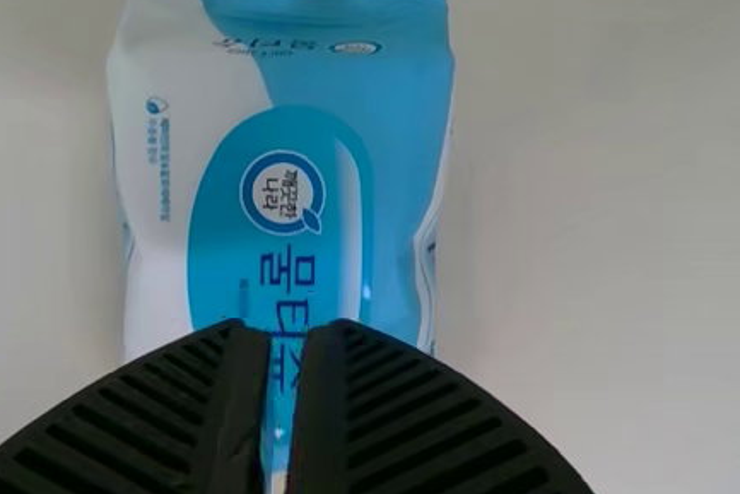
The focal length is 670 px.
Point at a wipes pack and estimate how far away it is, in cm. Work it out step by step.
Position in the image: (279, 110)
Edges: (123, 219), (434, 223)
Apparent size = √((434 - 123)² + (223 - 219)²) = 311 px
Physical size ≈ 7.5 cm
Depth = focal length × physical size / apparent size = 670 × 7.5 / 311 = 16.2 cm
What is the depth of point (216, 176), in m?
0.153
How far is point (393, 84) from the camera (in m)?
0.151
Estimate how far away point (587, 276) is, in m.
0.214
